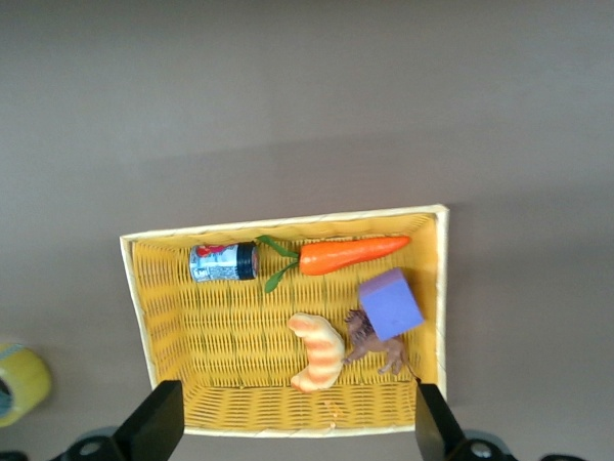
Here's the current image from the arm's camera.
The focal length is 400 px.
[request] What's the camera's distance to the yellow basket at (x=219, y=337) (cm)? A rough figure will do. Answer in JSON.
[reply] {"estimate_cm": 57}
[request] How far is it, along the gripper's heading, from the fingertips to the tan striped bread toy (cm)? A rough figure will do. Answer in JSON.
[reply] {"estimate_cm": 35}
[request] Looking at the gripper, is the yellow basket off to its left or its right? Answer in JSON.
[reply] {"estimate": "left"}
